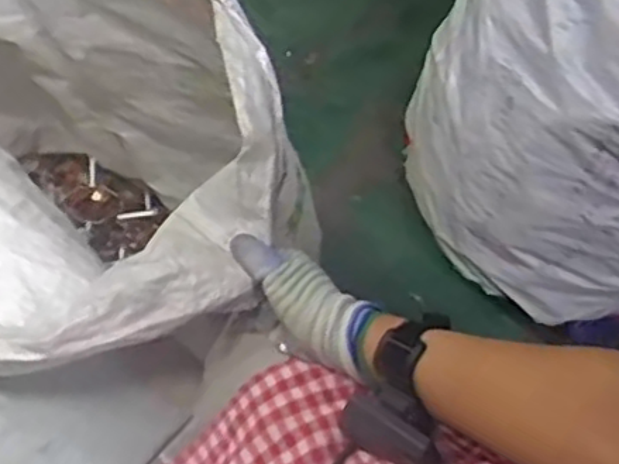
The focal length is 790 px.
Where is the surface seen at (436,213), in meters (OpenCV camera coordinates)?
(0.215, -0.037, 1.406)

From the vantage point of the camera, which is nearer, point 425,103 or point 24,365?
point 24,365

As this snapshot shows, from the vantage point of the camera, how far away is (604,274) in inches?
51.47

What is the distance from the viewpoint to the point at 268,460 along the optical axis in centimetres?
60.3

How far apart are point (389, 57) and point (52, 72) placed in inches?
35.84

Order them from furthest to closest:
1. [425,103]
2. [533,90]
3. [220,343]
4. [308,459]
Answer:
[425,103] > [533,90] > [220,343] > [308,459]

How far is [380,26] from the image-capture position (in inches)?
78.65

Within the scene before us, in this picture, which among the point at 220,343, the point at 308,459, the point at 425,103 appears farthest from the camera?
the point at 425,103

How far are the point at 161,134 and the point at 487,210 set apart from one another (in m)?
0.538

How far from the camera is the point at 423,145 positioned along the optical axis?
4.740ft

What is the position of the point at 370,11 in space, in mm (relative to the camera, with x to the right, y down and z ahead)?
(149, -563, 1997)

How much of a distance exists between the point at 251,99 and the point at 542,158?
0.664 metres

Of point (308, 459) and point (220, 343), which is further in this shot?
point (220, 343)

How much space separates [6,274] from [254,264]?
0.841 ft

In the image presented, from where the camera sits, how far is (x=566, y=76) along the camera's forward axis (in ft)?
3.690

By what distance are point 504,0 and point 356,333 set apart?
78.4 cm

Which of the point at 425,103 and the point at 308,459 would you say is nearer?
the point at 308,459

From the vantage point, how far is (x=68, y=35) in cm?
96.3

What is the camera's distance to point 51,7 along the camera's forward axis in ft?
3.063

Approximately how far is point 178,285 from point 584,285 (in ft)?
2.876

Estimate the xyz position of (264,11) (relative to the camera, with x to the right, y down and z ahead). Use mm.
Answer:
(-121, -574, 2015)

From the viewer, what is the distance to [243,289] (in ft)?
2.159

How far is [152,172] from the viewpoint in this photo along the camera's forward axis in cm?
121.9
